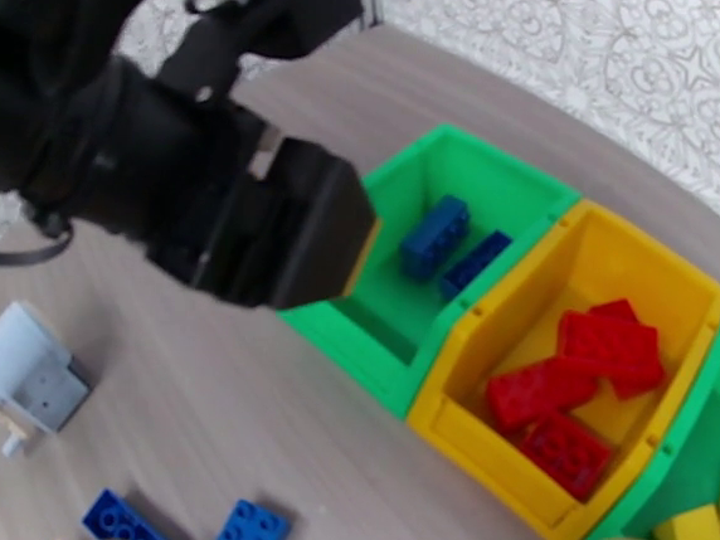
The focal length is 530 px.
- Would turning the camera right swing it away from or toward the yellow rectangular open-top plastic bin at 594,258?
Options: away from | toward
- toward
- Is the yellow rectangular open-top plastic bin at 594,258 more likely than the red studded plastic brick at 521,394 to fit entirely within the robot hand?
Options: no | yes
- no
